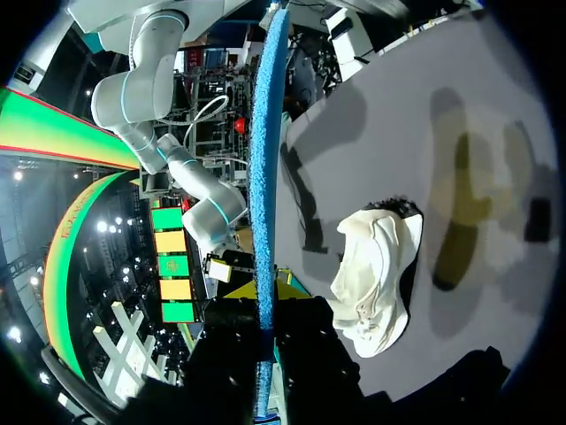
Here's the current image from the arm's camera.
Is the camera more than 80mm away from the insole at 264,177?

nope

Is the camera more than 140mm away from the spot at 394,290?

yep

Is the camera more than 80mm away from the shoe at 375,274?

yep

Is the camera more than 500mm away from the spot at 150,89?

nope

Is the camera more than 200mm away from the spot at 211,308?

nope

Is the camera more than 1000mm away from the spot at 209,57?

yep

